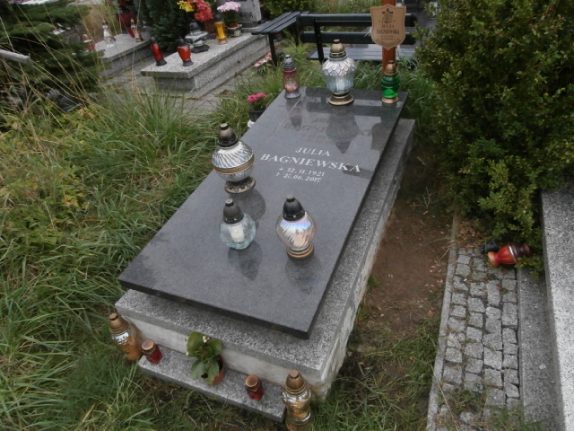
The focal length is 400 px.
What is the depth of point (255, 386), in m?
1.387
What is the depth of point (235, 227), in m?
1.603
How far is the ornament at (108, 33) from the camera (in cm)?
533.2
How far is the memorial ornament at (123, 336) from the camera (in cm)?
163.3
